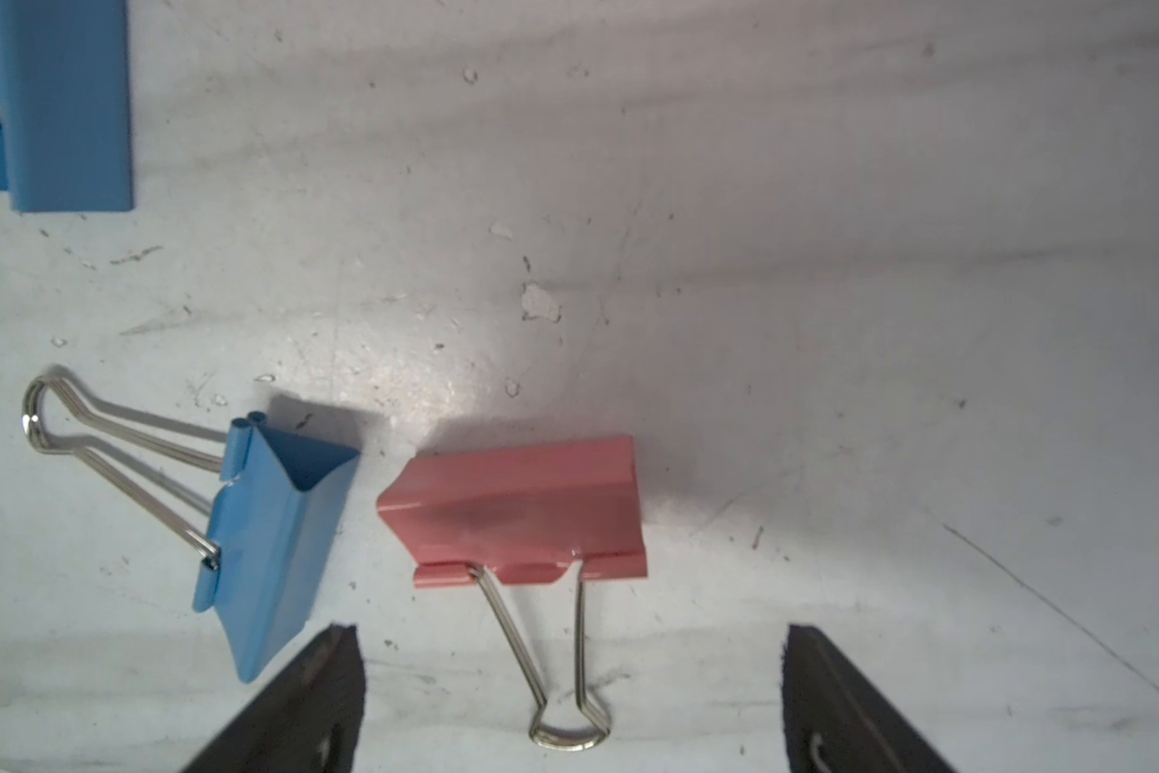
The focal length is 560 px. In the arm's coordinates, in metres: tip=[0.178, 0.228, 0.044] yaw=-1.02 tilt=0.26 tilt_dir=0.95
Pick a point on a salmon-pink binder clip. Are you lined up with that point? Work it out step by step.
Salmon-pink binder clip: pixel (505, 513)
Where the gripper would land: (587, 585)
Offset right in the image ≈ -0.016 m
Offset up in the image ≈ 0.014 m
Image right, in the arm's axes = (cos(yaw), sin(yaw)) = (cos(-1.02), sin(-1.02)) = (0.523, -0.852)
Image up, in the arm's axes = (-sin(yaw), cos(yaw)) = (0.852, 0.523)
Move = offset right * image right + offset up * image up = -0.016 * (0.523, -0.852) + 0.014 * (0.852, 0.523) = (0.004, 0.021) m
Target = tip + move = (0.178, 0.228) + (0.004, 0.021) = (0.182, 0.249) m
Length of the move = sqrt(0.004^2 + 0.021^2) = 0.021 m
Lined up (within 0.02 m)? 0.021 >= 0.02, so no
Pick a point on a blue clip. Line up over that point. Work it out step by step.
Blue clip: pixel (284, 471)
Where the gripper would land: (587, 585)
Offset right in the image ≈ -0.061 m
Offset up in the image ≈ 0.021 m
Image right, in the arm's axes = (cos(yaw), sin(yaw)) = (cos(-1.02), sin(-1.02)) = (0.523, -0.852)
Image up, in the arm's axes = (-sin(yaw), cos(yaw)) = (0.852, 0.523)
Move = offset right * image right + offset up * image up = -0.061 * (0.523, -0.852) + 0.021 * (0.852, 0.523) = (-0.014, 0.063) m
Target = tip + move = (0.178, 0.228) + (-0.014, 0.063) = (0.164, 0.291) m
Length of the move = sqrt((-0.014)^2 + 0.063^2) = 0.065 m
Lined up before the move (within 0.02 m)? 0.065 >= 0.02, so no
